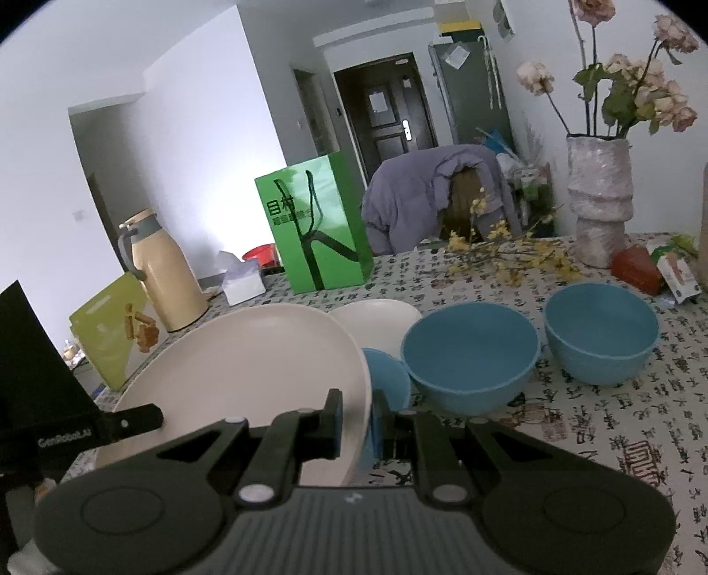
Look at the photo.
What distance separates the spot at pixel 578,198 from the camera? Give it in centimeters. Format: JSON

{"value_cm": 46.6}

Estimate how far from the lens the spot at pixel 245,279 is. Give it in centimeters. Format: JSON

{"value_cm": 78.6}

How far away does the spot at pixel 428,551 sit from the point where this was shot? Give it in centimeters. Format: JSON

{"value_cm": 4.1}

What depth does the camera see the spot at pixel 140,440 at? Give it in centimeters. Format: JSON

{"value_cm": 19.2}

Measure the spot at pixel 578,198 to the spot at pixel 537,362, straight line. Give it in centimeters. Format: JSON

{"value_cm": 33.6}

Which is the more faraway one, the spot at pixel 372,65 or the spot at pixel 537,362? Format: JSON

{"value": "spot at pixel 372,65"}

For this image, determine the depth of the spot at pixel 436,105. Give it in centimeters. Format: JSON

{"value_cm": 389.7}

